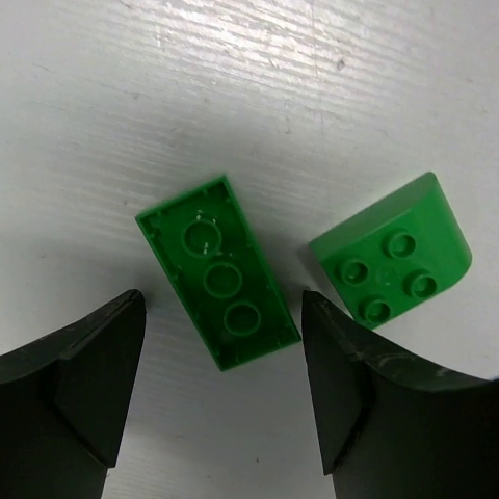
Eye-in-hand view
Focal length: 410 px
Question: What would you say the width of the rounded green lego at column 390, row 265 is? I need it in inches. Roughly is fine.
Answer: It measures about 2 inches.

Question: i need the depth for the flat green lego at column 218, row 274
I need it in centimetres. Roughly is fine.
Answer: It's about 14 centimetres away.

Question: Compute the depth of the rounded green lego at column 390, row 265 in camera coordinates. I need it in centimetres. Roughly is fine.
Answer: It's about 13 centimetres away.

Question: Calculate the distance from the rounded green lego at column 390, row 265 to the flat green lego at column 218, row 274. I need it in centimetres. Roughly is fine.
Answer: 5 centimetres

